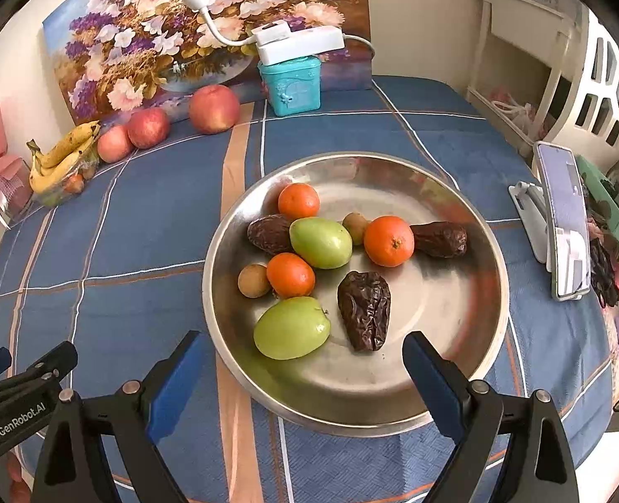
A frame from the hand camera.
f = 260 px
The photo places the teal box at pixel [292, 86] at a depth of 29.9 cm.
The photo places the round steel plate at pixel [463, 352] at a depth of 15.1 cm.
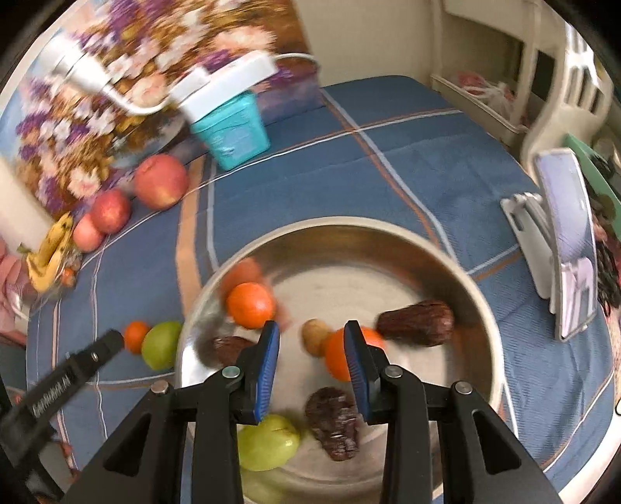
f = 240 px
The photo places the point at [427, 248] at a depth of 15.2 cm.
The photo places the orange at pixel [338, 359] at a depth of 13.7 cm.
